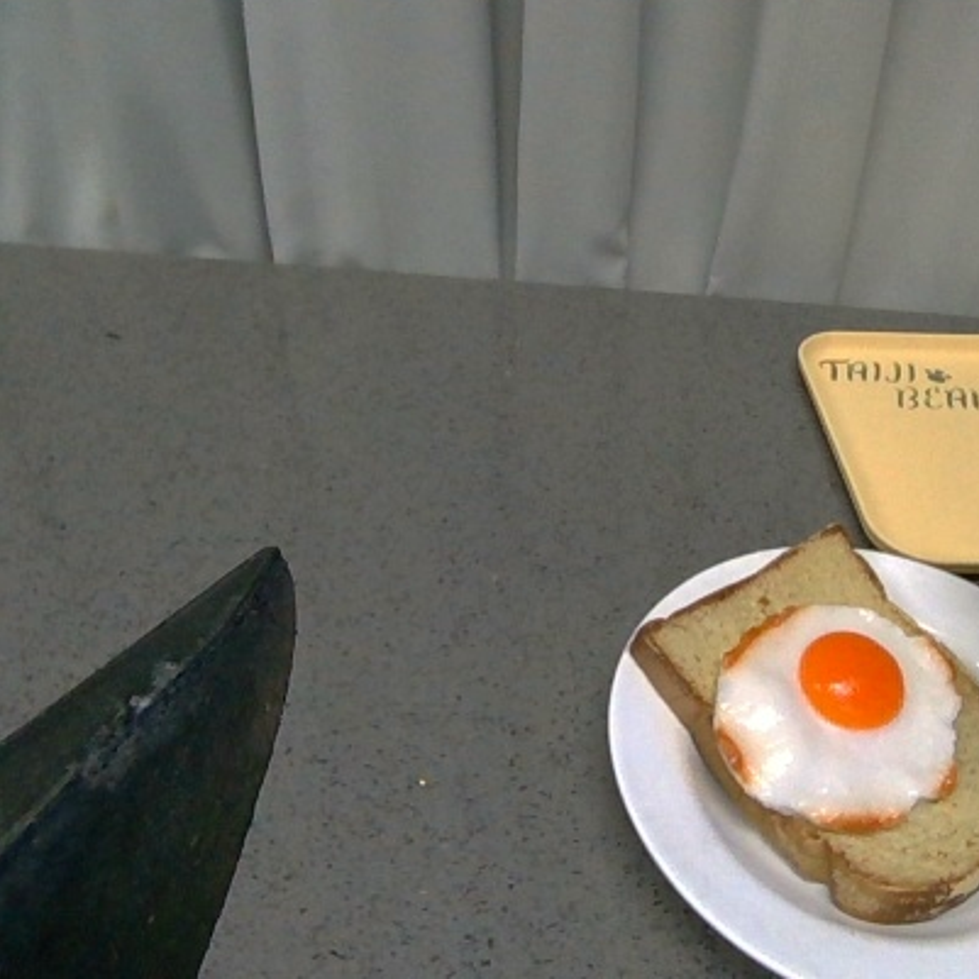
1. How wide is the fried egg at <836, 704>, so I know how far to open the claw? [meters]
Best guess: 0.084 meters.
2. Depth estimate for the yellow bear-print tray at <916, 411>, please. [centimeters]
The depth is 62.1 centimeters.
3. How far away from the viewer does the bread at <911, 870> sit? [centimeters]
I'd say 32.0 centimeters.
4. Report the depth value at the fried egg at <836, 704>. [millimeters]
339 millimeters.
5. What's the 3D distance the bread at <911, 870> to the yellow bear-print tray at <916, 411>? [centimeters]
Roughly 35.0 centimeters.
